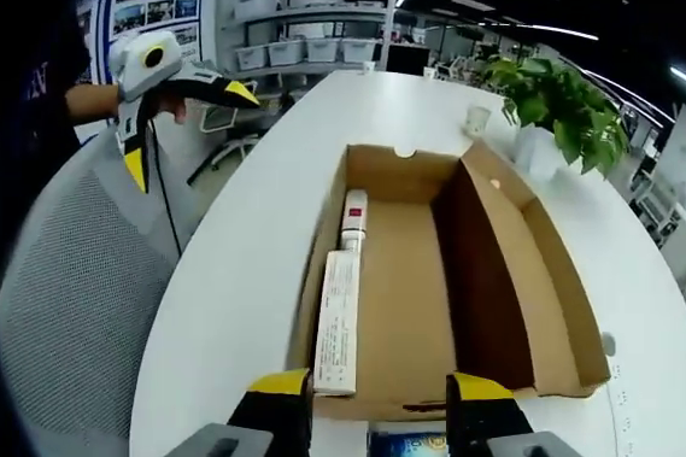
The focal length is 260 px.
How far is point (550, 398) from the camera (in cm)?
19.8
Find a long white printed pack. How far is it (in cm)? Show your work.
Location: (336, 326)
Edge pixels: (319, 321), (356, 322)
Span in the image = sqrt((356 - 319)^2 + (322 - 321)^2) = 37 px
True span ≈ 2.6 cm
Depth = focal length * true span / span in the image = 260 * 2.6 / 37 = 18.3 cm
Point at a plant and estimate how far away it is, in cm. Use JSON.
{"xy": [562, 103], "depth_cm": 34.7}
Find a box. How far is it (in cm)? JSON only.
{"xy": [406, 308], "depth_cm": 25.6}
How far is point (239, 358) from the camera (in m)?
0.199
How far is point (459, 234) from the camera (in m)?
0.285
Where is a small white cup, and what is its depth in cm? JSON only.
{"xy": [478, 121], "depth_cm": 59.3}
